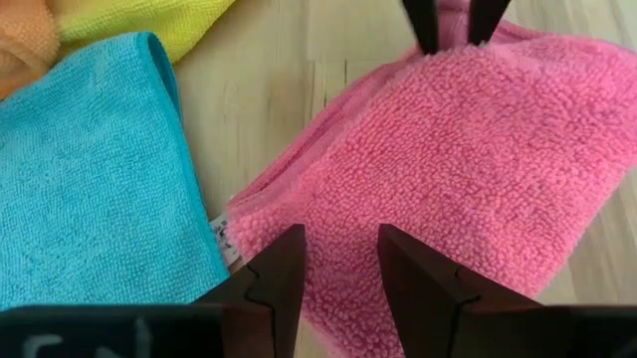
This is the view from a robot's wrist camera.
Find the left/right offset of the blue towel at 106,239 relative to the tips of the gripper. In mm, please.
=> 100 to the left
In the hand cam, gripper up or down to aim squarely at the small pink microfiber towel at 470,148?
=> up
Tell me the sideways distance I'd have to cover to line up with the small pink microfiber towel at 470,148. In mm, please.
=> 46 to the right
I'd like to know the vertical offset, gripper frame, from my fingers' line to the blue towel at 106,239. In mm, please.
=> 15 down
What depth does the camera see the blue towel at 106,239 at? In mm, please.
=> 136
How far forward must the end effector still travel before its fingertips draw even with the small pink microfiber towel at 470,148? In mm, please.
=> 21
